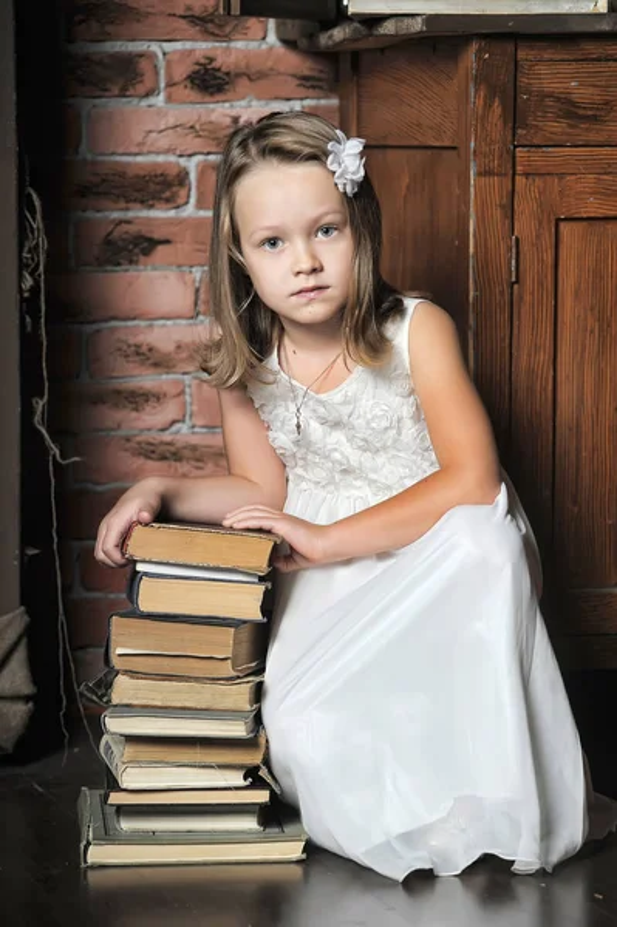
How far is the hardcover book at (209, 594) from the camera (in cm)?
282.0
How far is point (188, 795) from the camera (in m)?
2.824
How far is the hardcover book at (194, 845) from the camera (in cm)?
281.1
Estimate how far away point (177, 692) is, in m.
2.831
